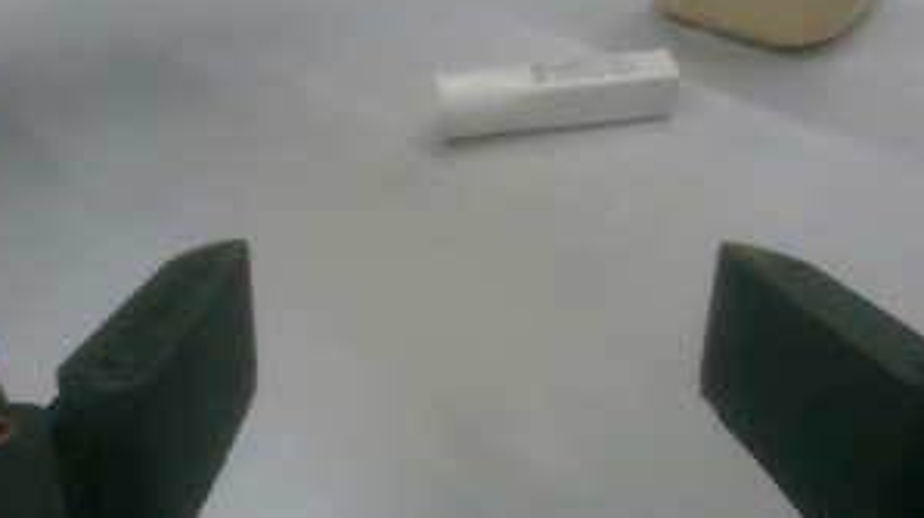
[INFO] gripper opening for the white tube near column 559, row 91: 2.3 centimetres
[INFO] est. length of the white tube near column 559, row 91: 8.6 centimetres
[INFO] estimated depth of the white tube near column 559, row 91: 24.5 centimetres
